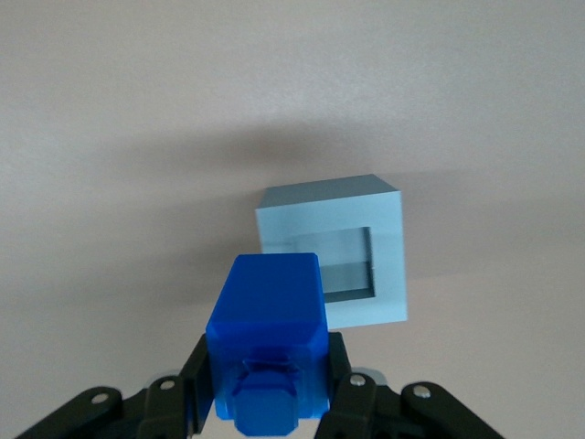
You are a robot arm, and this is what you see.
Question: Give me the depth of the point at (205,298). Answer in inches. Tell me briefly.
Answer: Depth: 12.7in.

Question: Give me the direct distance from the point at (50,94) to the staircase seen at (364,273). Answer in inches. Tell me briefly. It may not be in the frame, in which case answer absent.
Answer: absent

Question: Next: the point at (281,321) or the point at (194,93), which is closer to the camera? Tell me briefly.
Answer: It looks like the point at (281,321) is nearer.

